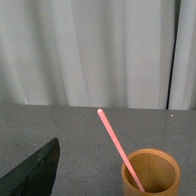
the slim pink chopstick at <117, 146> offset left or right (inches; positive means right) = -0.7
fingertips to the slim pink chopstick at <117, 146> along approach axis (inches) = 5.1
